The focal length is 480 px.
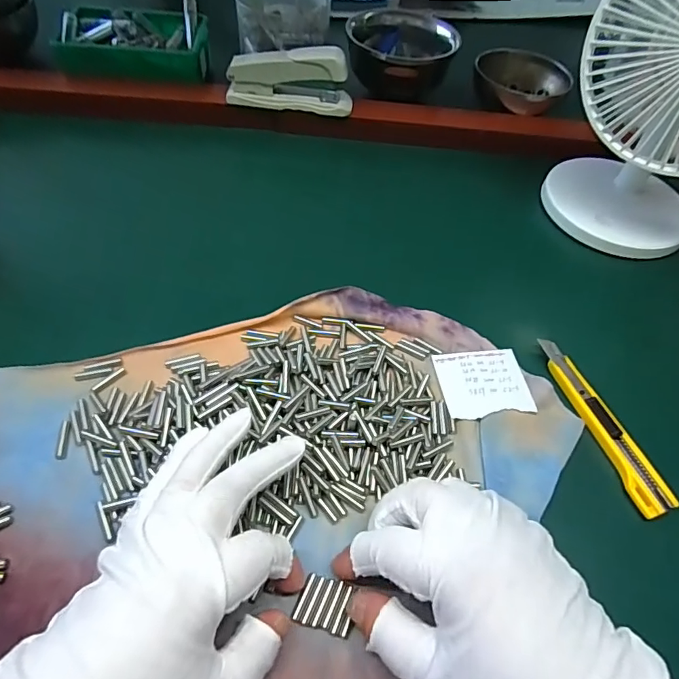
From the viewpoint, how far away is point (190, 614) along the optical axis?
18.9cm

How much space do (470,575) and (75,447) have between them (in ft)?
0.751

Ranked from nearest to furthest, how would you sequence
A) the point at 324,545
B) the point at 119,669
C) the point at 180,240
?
the point at 119,669, the point at 324,545, the point at 180,240

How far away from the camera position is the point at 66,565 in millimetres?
246

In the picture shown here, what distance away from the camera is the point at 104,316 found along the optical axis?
669mm

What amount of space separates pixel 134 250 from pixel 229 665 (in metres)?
0.608

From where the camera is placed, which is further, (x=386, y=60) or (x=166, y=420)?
(x=386, y=60)

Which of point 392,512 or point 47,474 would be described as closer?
point 392,512

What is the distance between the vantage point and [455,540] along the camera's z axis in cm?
20.1

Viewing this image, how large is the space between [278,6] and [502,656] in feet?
2.000

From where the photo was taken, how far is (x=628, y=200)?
44.1 centimetres

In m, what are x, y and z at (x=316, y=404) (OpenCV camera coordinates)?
(-0.014, 0.041, 0.304)

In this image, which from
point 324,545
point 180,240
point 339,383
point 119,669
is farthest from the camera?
point 180,240

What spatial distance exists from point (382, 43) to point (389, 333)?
0.388m

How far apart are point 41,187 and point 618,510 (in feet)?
2.154

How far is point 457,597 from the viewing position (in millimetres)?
189

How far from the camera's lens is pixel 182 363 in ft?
1.047

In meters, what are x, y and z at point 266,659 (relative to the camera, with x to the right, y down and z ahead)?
(-0.032, 0.141, 0.213)

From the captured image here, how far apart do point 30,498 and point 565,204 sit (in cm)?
46.9

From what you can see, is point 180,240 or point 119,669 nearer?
point 119,669

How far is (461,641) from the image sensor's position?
0.608ft

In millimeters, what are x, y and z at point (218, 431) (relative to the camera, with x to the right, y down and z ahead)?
(-64, 49, 256)

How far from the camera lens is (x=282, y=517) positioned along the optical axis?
0.858 feet
